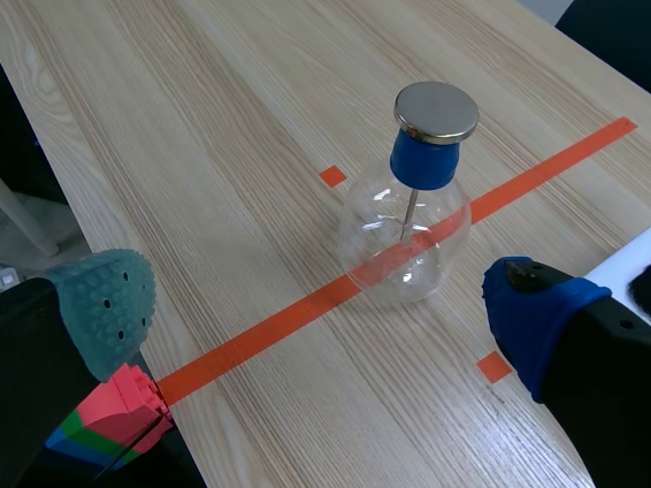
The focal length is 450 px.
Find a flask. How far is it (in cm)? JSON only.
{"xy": [405, 223], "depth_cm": 28.4}
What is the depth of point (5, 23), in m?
0.490
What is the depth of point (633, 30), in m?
0.555
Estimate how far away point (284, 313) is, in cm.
34.1
